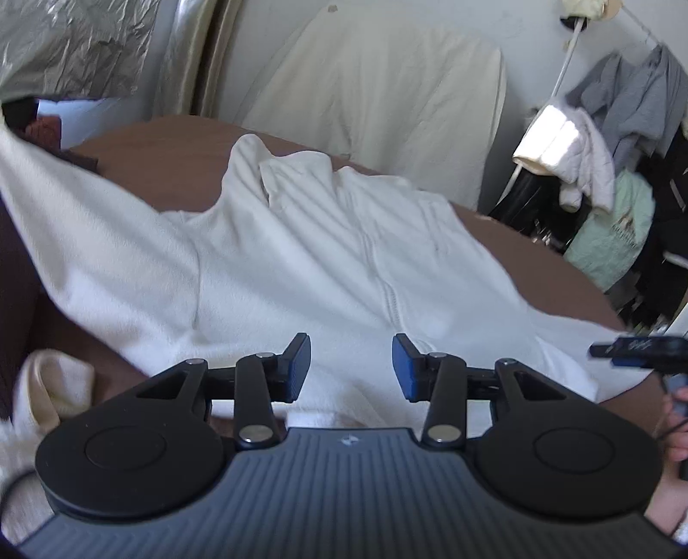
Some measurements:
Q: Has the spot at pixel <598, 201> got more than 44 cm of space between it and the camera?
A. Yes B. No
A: A. Yes
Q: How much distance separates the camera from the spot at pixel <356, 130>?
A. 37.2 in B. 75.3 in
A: A. 37.2 in
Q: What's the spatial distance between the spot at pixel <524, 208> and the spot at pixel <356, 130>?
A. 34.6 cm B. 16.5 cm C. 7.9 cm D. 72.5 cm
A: D. 72.5 cm
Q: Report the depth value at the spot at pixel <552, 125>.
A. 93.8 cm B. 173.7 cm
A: A. 93.8 cm
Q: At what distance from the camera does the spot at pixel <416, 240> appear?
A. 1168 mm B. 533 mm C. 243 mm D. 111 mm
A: B. 533 mm
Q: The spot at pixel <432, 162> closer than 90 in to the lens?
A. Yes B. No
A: A. Yes
